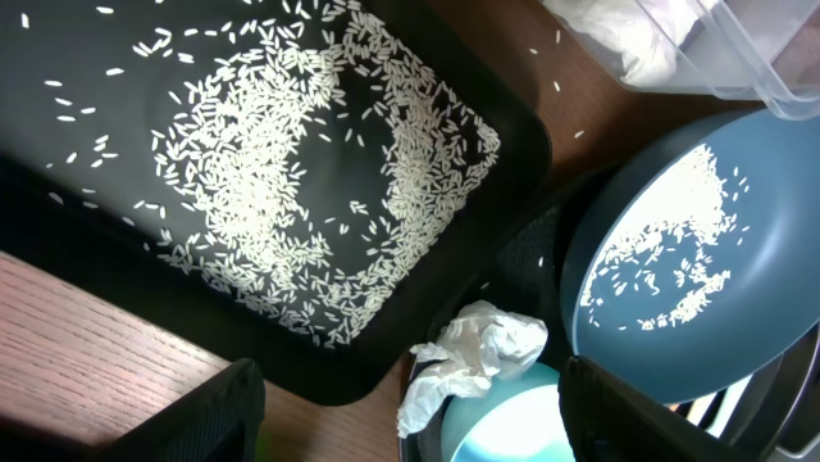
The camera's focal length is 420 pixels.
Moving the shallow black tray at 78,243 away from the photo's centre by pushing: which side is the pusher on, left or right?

right

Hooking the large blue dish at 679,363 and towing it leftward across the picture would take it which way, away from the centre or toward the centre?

toward the centre

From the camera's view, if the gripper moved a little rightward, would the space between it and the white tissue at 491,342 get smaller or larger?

smaller

